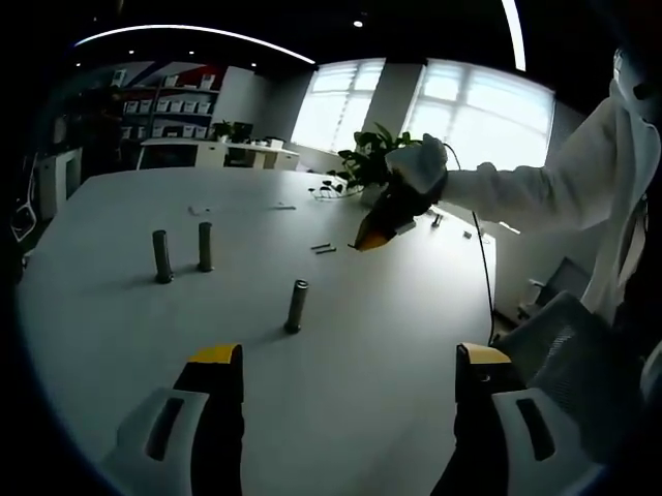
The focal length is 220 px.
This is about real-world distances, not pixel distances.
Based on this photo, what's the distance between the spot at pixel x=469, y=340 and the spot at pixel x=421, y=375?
About 13.7 centimeters.
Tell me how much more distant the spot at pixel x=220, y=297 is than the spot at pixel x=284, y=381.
About 6.3 centimeters.
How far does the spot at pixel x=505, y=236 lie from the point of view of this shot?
About 190.7 centimeters.
